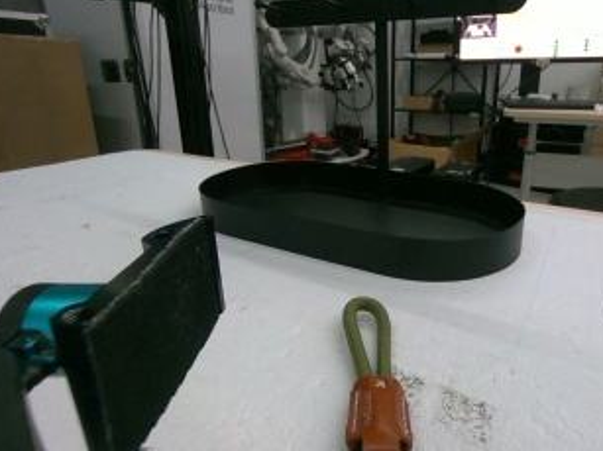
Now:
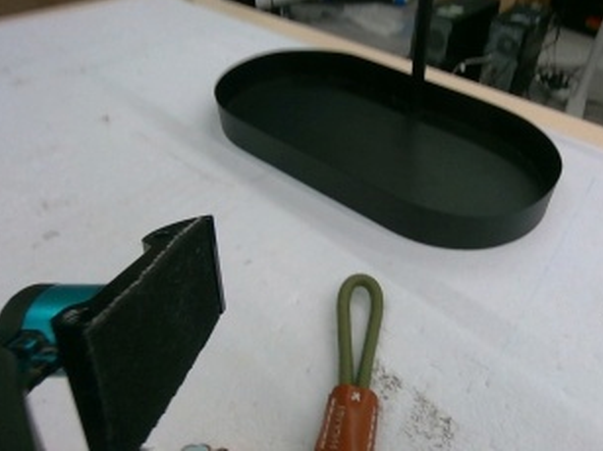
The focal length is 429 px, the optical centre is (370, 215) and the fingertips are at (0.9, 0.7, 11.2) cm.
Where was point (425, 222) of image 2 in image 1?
[413, 259]
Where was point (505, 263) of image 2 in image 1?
[497, 286]
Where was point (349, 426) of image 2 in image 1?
[379, 404]
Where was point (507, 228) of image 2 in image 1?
[492, 257]
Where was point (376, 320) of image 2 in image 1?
[385, 330]
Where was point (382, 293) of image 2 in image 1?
[386, 312]
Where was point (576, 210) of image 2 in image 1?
[547, 247]
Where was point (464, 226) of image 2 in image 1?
[452, 257]
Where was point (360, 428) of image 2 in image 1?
[392, 406]
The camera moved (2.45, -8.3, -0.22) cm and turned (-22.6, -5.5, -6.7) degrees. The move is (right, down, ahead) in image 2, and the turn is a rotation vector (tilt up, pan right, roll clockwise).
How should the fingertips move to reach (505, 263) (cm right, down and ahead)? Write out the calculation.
In image 1: (497, 286)
Lens distortion: small
With the camera's turn undone = (497, 286) rotated by (22.6, 5.5, 6.7) degrees = (545, 132)
Parallax in y = 132 - 263 = -131 px
Pixels from centre = 132 - 215 = -83 px
Depth = (focal length * move down - pixels from centre * move ahead) / parallax = (429 * (-8.3) - (-83) * (-0.22)) / (-131) = (-3560.7 - 18.26) / (-131) = -3578.96 / (-131) = 27.3 cm
Right of the camera = (x - centre x) * depth / focal length = (505 - 370) * 27.3 / 429 = 8.6 cm
Down from the camera = (y - centre y) * depth / focal length = (263 - 215) * 27.3 / 429 = 3.1 cm
From the fingertips = (right, down, depth) - fingertips = (8.6, 3.1, 27.3) - (0.9, 0.7, 11.2) = (7.7, 2.4, 16.1) cm
Would closing now pinch that exact spot? no
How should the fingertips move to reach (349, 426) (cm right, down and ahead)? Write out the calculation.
In image 1: (379, 404)
Lens distortion: small
With the camera's turn undone = (379, 404) rotated by (22.6, 5.5, 6.7) degrees = (407, 227)
Parallax in y = 227 - 426 = -199 px
Pixels from centre = 227 - 215 = 12 px
Depth = (focal length * move down - pixels from centre * move ahead) / parallax = (429 * (-8.3) - 12 * (-0.22)) / (-199) = (-3560.7 - (-2.64)) / (-199) = -3558.06 / (-199) = 17.9 cm
Right of the camera = (x - centre x) * depth / focal length = (349 - 370) * 17.9 / 429 = -0.9 cm
Down from the camera = (y - centre y) * depth / focal length = (426 - 215) * 17.9 / 429 = 8.8 cm
From the fingertips = (right, down, depth) - fingertips = (-0.9, 8.8, 17.9) - (0.9, 0.7, 11.2) = (-1.8, 8.1, 6.7) cm
Would closing now pinch that exact spot? no
